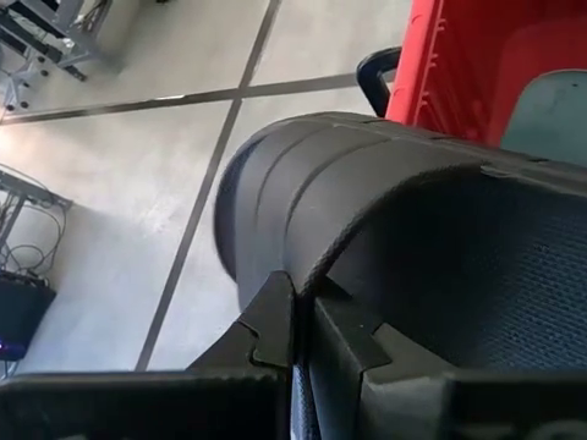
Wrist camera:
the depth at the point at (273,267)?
115 millimetres.

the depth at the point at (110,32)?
3241 millimetres.

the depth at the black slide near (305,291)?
91 millimetres.

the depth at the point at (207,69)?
2317 millimetres.

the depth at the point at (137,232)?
2082 millimetres.

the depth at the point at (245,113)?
1998 millimetres.

